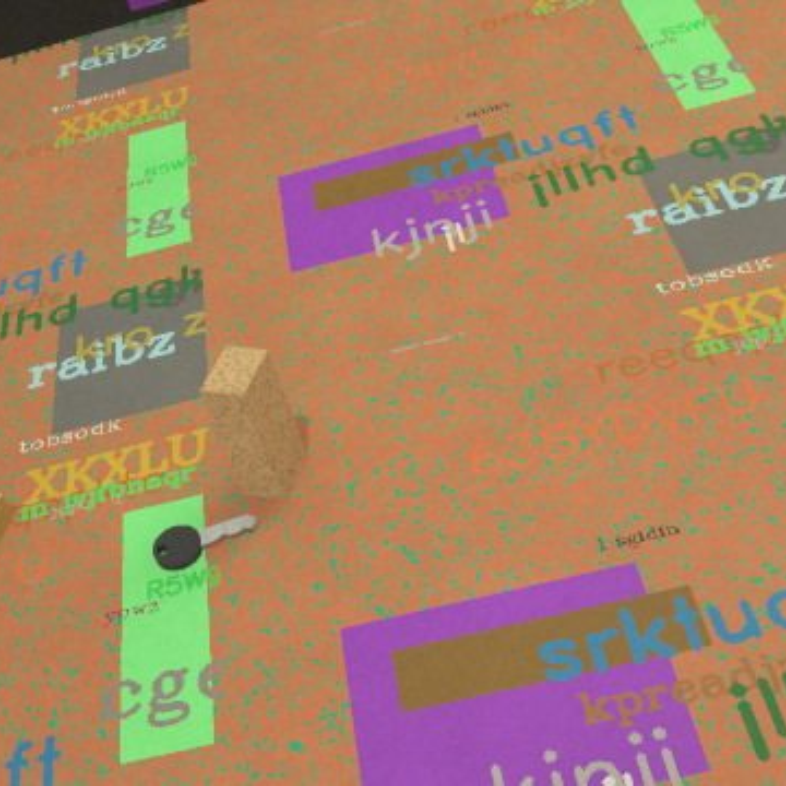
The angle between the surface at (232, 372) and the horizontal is 0 deg.
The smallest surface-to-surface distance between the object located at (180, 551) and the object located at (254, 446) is 1.0 centimeters.
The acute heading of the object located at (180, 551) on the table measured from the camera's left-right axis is 24 deg.
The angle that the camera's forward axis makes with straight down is 45 deg.
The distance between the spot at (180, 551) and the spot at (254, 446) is 4.8 centimeters.
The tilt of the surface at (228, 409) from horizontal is 90 deg.
